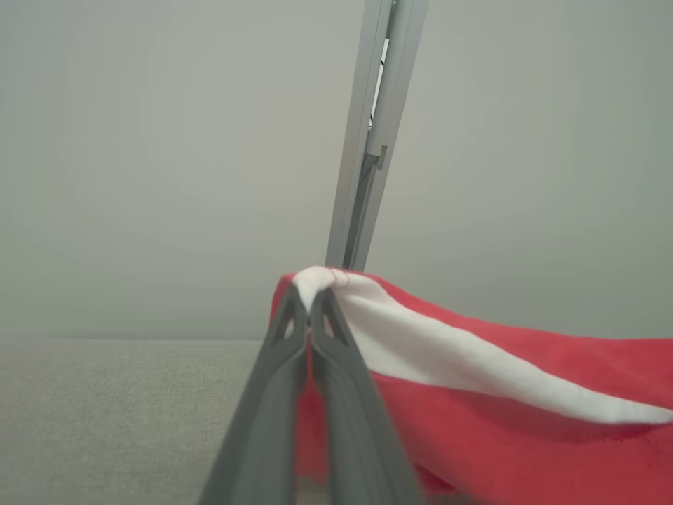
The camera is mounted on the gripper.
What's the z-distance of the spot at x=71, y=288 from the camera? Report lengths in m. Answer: ~0.452 m
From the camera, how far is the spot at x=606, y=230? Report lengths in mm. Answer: ~580 mm
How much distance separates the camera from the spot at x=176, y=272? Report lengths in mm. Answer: ~473 mm
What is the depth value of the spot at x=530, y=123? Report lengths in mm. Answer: ~481 mm
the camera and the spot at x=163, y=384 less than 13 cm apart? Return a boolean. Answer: false
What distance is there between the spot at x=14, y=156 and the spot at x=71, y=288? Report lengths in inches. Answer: ~7.2 in
